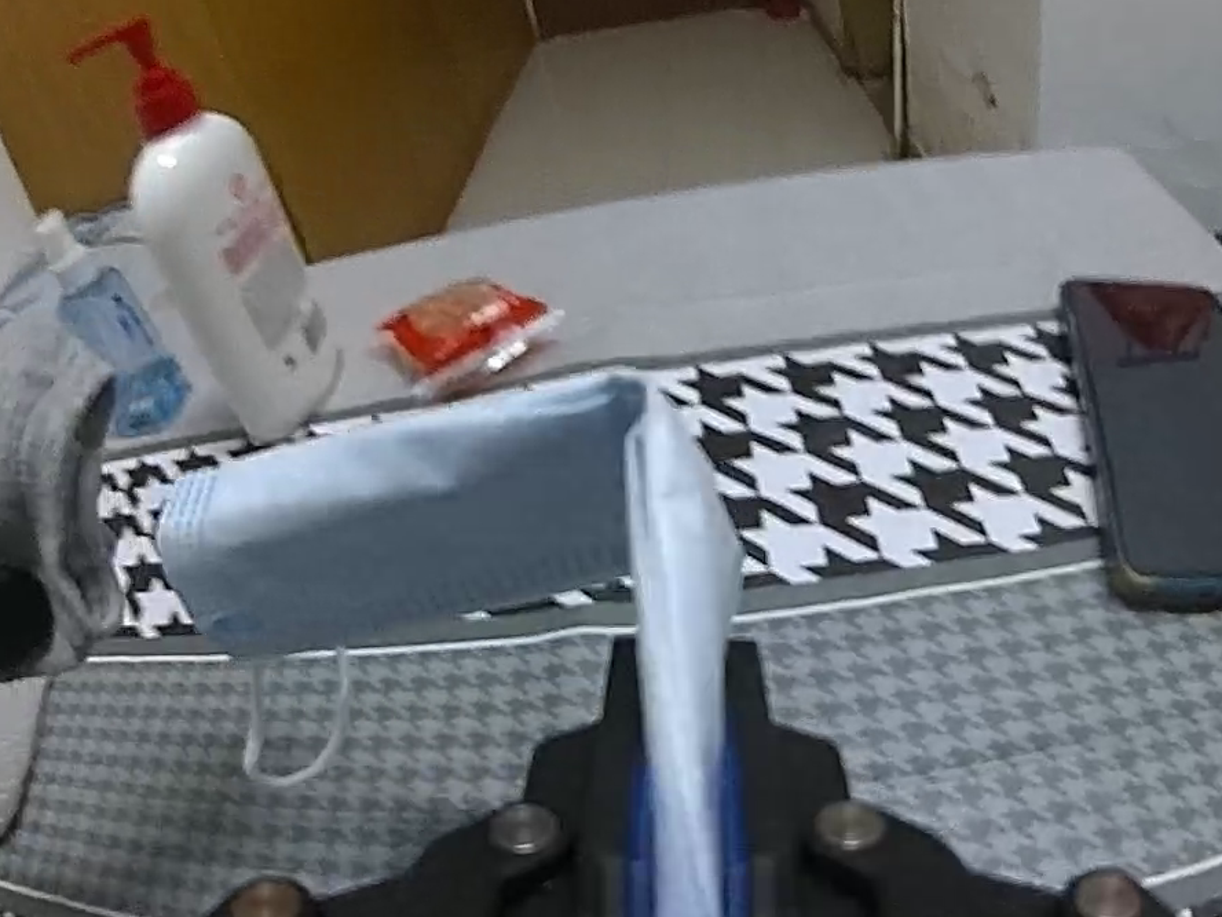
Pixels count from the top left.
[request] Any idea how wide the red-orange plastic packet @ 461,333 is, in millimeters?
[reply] around 62 millimeters
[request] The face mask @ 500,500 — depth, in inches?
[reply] around 5 inches
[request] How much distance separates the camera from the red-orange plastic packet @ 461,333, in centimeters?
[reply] around 35 centimeters
